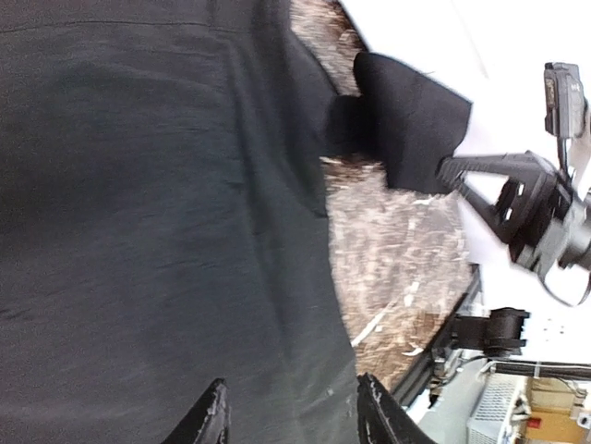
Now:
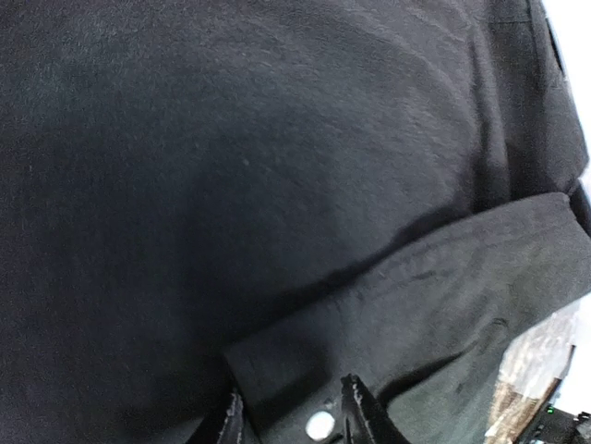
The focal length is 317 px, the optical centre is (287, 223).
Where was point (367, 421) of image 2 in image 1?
on the gripper
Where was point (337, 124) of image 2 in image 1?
[135, 117]
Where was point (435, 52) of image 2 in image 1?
[200, 63]
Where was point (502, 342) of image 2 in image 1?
[316, 234]
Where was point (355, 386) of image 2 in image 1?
on the gripper
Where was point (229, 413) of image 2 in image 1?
on the gripper
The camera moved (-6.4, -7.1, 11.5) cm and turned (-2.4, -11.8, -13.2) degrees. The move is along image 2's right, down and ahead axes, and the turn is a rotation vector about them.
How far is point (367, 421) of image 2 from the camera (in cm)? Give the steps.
Match in image 1: it moves with the camera, so can't triangulate
Depth by eye ~ 6.4 cm
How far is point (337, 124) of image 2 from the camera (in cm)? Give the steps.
Match in image 1: (135, 117)
Lens distortion: too large to triangulate
Depth by eye ~ 10.4 cm
